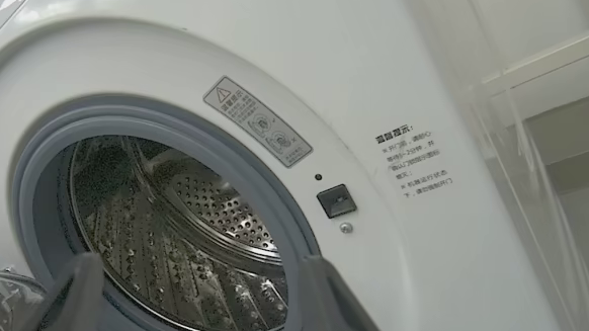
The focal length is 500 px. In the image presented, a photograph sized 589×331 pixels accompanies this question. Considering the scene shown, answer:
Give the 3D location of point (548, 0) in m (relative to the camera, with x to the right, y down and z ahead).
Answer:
(0.440, -0.292, 1.012)

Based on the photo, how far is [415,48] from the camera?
11.64 inches

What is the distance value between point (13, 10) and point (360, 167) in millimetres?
274

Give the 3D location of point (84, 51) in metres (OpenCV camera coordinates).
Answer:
(-0.154, -0.085, 0.351)

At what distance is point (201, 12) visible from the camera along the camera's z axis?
1.021 feet

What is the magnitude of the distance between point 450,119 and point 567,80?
88.7 cm

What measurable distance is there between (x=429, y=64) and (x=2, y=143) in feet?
1.17

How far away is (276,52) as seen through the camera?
1.021ft

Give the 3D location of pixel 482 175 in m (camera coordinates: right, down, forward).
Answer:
(0.104, 0.006, 0.317)

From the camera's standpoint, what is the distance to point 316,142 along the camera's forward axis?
0.35 metres

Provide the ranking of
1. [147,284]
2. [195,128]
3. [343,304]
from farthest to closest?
1. [147,284]
2. [195,128]
3. [343,304]

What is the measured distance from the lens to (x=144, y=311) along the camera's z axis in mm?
564

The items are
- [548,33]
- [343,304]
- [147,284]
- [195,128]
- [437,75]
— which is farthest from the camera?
[548,33]

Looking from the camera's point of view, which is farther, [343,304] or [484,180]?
[484,180]

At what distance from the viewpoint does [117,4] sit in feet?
1.05

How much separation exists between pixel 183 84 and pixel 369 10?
13.3cm

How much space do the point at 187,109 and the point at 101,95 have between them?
0.07 metres

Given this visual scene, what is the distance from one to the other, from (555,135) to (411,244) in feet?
2.71

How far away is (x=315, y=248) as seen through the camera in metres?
0.39

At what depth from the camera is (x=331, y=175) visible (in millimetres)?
356

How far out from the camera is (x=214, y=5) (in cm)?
30.8

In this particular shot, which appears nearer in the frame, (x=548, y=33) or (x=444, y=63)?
(x=444, y=63)
